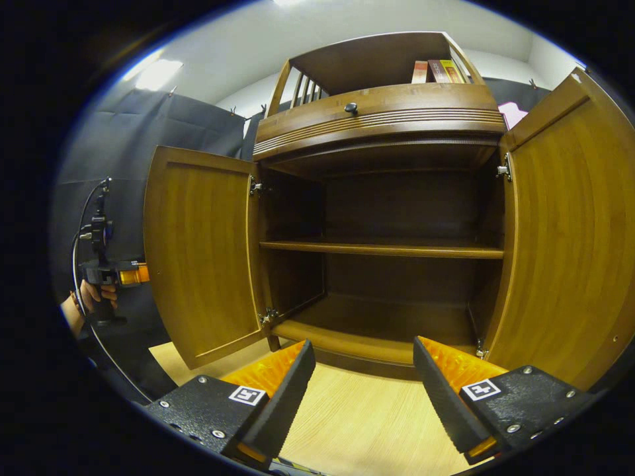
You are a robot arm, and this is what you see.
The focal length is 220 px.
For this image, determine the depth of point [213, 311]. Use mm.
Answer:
435
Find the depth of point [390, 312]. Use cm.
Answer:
63.5
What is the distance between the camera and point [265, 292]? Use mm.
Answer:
570
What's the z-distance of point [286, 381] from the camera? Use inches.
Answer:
3.5
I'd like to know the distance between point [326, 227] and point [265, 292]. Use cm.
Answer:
38.1
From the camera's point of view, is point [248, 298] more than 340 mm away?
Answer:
yep
